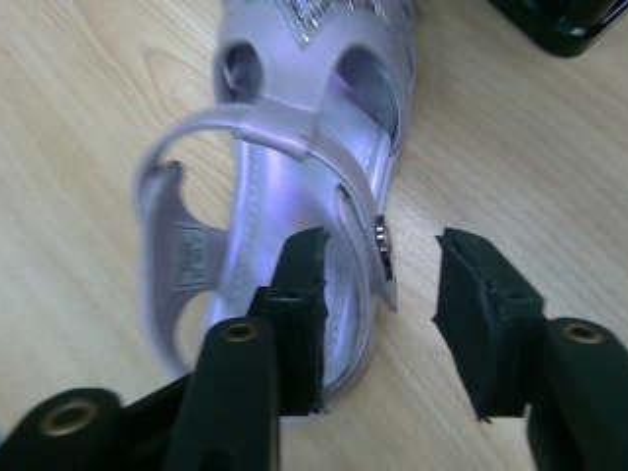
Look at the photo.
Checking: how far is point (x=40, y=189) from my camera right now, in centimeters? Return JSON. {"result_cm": 17.6}
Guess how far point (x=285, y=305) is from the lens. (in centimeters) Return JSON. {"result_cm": 7.4}
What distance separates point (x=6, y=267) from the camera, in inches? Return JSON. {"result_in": 6.8}
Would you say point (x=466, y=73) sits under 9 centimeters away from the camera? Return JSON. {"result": false}
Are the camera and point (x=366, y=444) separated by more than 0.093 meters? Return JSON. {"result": true}
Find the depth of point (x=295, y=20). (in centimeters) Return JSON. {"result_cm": 12.2}
